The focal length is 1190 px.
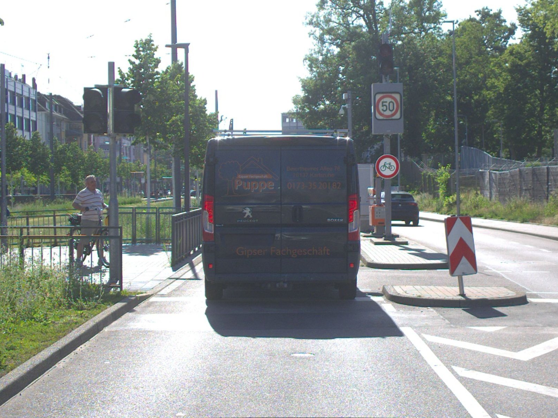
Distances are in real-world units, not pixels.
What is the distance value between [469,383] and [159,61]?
85.1 ft

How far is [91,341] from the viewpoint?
1131cm

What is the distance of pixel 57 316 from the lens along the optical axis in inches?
507

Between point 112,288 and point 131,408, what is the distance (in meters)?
7.84

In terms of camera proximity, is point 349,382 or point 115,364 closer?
point 349,382

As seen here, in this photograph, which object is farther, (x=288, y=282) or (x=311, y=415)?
(x=288, y=282)

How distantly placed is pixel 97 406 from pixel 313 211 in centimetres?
667

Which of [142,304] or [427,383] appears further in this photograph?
[142,304]

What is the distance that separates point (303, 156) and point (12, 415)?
24.1 ft

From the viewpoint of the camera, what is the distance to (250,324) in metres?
13.2

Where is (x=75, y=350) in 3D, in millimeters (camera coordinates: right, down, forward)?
(-1789, 1239, 10551)

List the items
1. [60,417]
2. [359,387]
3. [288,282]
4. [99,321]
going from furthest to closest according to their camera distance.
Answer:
1. [288,282]
2. [99,321]
3. [359,387]
4. [60,417]

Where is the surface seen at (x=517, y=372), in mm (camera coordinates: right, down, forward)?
(1959, 1341, 9811)

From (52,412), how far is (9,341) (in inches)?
87.6

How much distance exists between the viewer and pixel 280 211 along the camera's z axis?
14.6 m

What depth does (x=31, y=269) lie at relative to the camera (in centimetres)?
1598

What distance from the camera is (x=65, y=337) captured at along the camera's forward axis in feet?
37.1

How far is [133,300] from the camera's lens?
15.0 m

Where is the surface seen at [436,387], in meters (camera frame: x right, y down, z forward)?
(1.20, 1.35, 9.09)

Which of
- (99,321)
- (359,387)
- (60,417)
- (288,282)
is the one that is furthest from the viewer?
(288,282)

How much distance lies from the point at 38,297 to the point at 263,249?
2.95 meters

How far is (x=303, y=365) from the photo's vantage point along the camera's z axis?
33.7 ft

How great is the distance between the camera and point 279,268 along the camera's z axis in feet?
47.9
